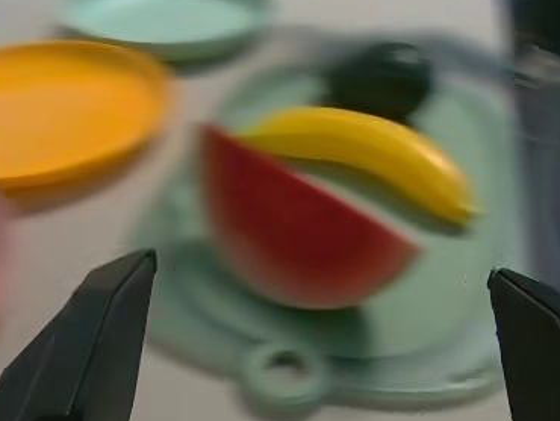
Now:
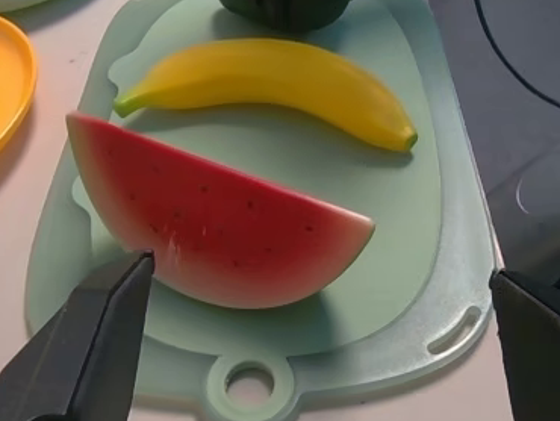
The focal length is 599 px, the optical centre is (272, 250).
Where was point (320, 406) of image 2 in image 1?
[342, 402]
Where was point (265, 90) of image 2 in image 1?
[353, 154]
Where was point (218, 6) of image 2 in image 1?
[328, 89]
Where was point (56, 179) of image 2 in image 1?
[163, 186]
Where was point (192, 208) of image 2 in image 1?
[275, 208]
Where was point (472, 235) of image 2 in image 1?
hidden
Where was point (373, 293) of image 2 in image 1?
[409, 324]
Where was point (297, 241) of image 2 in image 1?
[355, 248]
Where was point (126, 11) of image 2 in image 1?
[250, 78]
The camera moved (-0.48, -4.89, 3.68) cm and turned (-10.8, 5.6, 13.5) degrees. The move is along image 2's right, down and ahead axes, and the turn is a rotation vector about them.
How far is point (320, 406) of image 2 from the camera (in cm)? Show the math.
Match in image 1: (342, 402)
Lens distortion: small
With the camera's turn undone = (342, 402) rotated by (10.8, -5.6, -13.5) degrees = (302, 273)
Disparity in y = 273 - 406 = -133 px
Pixels from centre = 273 - 250 = 23 px
Depth = (focal length × move down - pixels from centre × move ahead) / disparity = (599 × (-4.89) - 23 × 3.68) / (-133) = (-2929.11 - 84.64) / (-133) = -3013.75 / (-133) = 22.7 cm
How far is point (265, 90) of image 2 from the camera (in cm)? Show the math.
Match in image 1: (353, 154)
Lens distortion: small
With the camera's turn undone = (353, 154) rotated by (10.8, -5.6, -13.5) degrees = (258, 25)
Disparity in y = 25 - 90 = -65 px
Pixels from centre = 25 - 250 = -225 px
Depth = (focal length × move down - pixels from centre × move ahead) / disparity = (599 × (-4.89) - (-225) × 3.68) / (-65) = (-2929.11 - (-828)) / (-65) = -2101.11 / (-65) = 32.3 cm
